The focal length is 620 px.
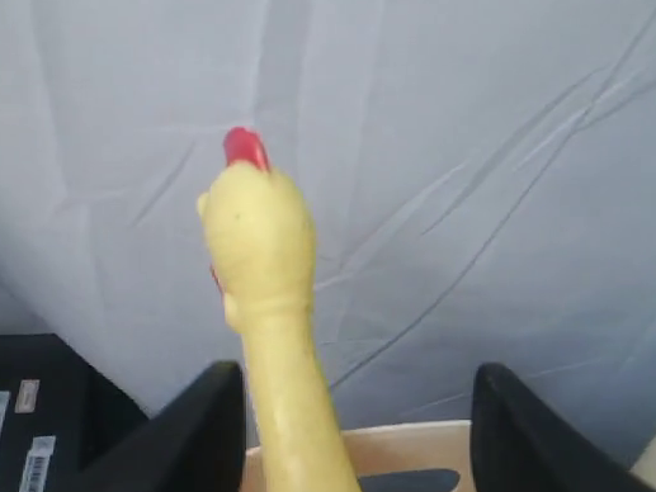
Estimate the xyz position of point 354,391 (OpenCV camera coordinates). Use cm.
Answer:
(2.1, 11.5, 49.4)

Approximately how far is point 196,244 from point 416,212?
5.30 inches

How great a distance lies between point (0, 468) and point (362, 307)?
0.348 metres

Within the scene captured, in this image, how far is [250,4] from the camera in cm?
28.4

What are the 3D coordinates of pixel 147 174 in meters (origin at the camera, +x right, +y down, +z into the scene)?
(-0.098, -0.039, 0.344)

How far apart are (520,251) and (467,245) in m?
0.038

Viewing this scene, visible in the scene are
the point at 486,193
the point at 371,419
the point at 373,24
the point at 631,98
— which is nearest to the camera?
the point at 373,24

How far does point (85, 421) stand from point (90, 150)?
34.8 centimetres

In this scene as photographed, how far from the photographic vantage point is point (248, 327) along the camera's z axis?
0.710ft

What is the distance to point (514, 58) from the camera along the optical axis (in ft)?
1.021

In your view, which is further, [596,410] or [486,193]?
[596,410]

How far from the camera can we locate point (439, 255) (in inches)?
15.82

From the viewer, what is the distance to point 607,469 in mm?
80

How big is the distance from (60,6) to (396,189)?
0.626 ft

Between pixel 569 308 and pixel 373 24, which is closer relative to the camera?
pixel 373 24

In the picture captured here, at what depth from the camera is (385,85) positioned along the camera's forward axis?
1.036 ft

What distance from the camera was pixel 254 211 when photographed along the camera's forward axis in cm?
21.2

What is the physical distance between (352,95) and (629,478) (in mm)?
263

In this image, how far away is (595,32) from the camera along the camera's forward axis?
1.002 ft

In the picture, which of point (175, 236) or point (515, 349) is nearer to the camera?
point (175, 236)

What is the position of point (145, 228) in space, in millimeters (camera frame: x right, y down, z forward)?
(-106, -10, 371)

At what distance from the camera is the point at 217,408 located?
99 mm

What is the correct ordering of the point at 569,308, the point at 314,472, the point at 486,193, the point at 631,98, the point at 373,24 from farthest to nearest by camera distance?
1. the point at 569,308
2. the point at 486,193
3. the point at 631,98
4. the point at 373,24
5. the point at 314,472
